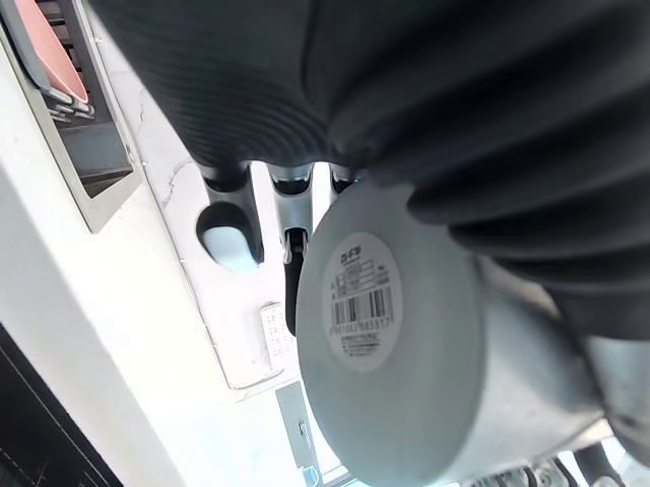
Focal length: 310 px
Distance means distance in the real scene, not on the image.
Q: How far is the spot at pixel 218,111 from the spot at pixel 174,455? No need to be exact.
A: 25 cm
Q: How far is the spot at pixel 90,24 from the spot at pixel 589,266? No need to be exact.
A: 60 cm
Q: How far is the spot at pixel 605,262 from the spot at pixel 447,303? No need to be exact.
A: 3 cm
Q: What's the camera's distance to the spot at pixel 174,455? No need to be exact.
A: 22 cm
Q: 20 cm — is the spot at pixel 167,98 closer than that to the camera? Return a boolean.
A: true
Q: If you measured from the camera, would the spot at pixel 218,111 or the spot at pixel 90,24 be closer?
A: the spot at pixel 218,111
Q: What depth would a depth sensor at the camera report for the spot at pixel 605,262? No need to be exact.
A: 5 cm
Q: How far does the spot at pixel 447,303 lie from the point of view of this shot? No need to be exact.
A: 7 cm
